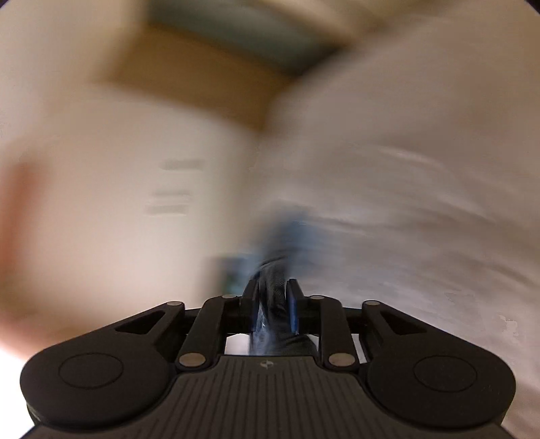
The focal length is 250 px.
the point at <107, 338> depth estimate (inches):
2.2
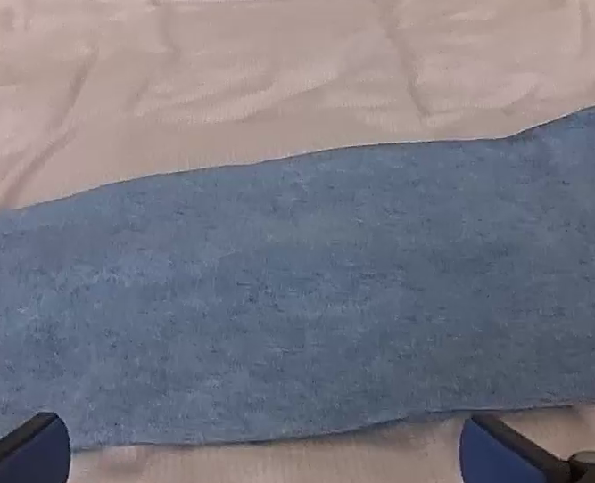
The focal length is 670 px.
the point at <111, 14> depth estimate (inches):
27.8
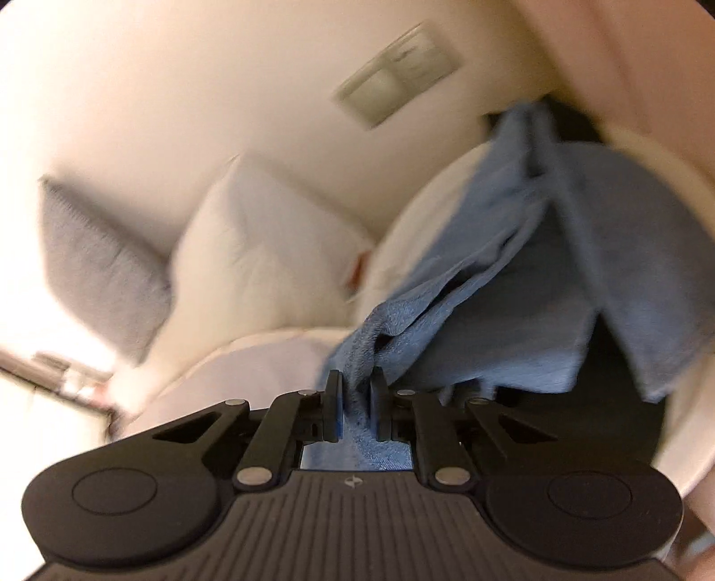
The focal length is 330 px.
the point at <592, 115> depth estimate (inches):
10.8
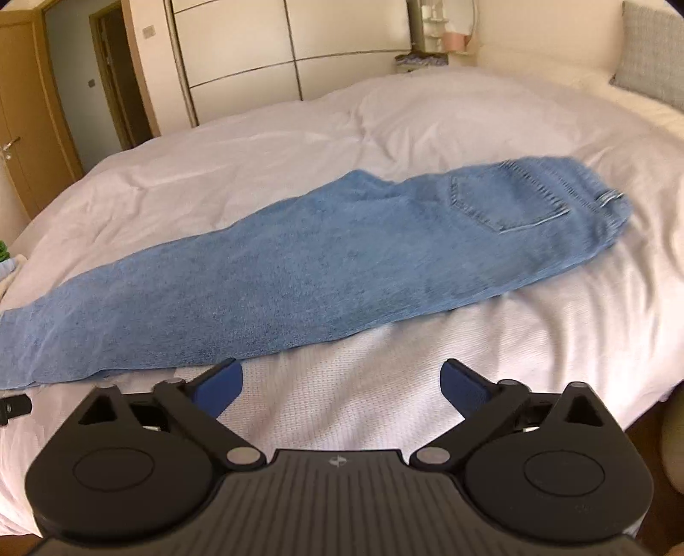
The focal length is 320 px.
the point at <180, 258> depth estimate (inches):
12.8
